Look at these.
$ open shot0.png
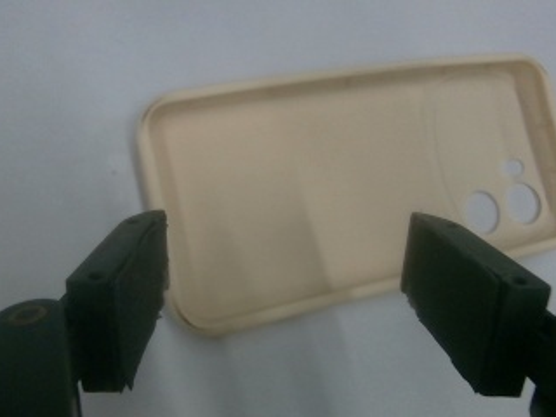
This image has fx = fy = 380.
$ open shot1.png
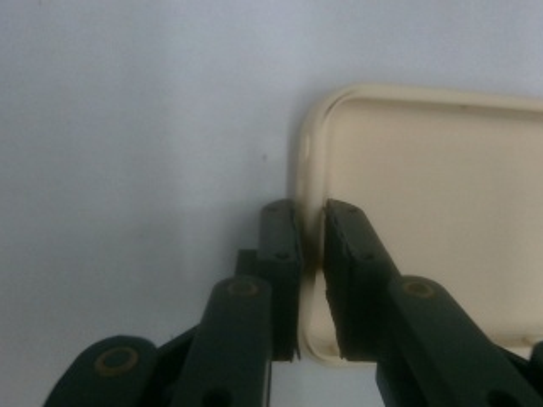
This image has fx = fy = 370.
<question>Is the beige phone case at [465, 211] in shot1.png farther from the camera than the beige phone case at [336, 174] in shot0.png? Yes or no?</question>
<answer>no</answer>
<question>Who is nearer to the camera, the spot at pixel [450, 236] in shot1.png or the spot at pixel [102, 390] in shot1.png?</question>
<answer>the spot at pixel [102, 390] in shot1.png</answer>
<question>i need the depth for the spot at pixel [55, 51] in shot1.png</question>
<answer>about 9.1 cm</answer>
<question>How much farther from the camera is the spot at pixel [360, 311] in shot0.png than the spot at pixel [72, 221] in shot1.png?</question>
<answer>4.5 cm</answer>
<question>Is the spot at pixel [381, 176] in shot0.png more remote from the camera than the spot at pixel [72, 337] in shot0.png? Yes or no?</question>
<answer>yes</answer>
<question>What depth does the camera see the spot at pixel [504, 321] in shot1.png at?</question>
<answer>about 11.5 cm</answer>
